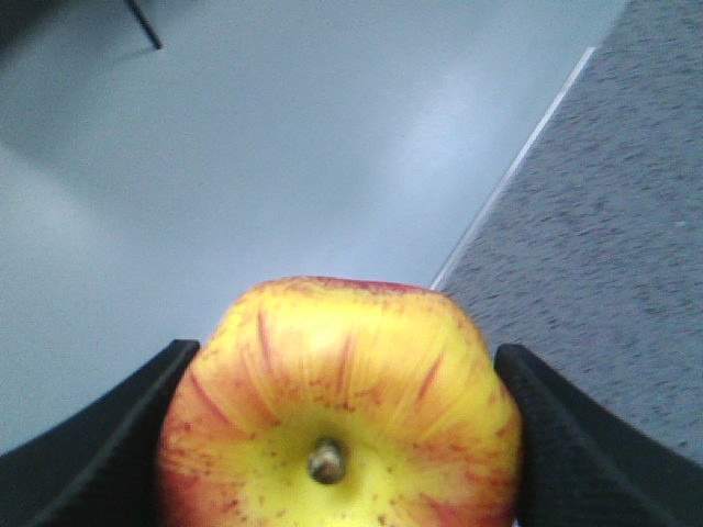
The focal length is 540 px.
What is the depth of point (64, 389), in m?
1.15
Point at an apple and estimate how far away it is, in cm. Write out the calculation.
Pixel: (341, 401)
Opposite edges: (171, 401), (513, 401)
Apparent size = 513 − 171 = 342 px
Real size ≈ 5.9 cm
Distance = focal length × real size / apparent size = 540 × 5.9 / 342 = 9.3 cm
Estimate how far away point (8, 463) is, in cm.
7.1
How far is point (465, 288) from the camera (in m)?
0.32
